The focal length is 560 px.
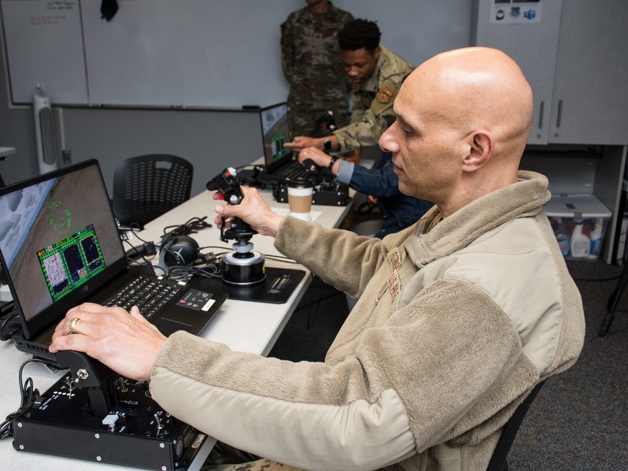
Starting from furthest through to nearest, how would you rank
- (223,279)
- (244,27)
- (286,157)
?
(244,27) → (286,157) → (223,279)

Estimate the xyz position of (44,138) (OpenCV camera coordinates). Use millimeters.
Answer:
(-2405, -869, 4903)

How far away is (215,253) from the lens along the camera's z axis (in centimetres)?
181

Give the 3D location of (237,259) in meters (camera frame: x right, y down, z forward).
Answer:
(-0.21, 0.07, 1.51)

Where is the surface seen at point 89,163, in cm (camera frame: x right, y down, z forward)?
(-55, -18, 135)

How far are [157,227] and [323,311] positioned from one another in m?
1.24

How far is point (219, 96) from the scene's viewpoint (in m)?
4.63

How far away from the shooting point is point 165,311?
130cm

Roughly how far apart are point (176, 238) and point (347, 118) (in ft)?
9.72

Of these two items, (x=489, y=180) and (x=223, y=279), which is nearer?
(x=489, y=180)

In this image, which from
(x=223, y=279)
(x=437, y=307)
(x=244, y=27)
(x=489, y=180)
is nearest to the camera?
(x=437, y=307)

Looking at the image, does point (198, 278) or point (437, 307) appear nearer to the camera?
point (437, 307)

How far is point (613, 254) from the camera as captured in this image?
3.78m

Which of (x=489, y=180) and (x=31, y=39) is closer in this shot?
(x=489, y=180)

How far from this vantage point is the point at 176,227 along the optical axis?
206cm

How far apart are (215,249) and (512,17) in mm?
2678

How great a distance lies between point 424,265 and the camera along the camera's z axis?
98cm

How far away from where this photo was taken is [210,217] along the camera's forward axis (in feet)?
7.52

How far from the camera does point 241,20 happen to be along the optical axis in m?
4.40

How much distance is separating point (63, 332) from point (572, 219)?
362 cm

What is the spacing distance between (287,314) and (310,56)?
3.20 metres

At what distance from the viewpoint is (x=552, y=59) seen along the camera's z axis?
3.52 m

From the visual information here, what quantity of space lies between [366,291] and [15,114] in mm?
4971
